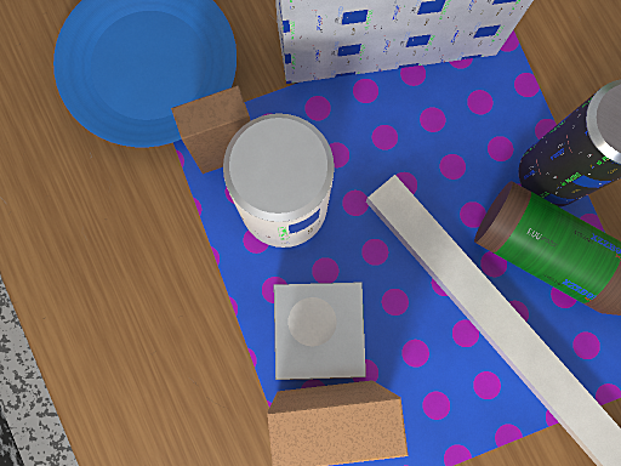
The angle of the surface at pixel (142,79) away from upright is 90 deg.
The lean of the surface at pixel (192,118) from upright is 90 deg.
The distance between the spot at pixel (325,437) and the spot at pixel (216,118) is 20.8 cm.
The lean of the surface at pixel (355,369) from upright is 90 deg.
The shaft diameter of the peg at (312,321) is 3.1 cm.
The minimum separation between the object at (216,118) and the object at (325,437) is 17.4 cm.
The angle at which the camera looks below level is 81 deg.
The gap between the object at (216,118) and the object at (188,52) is 0.6 cm.
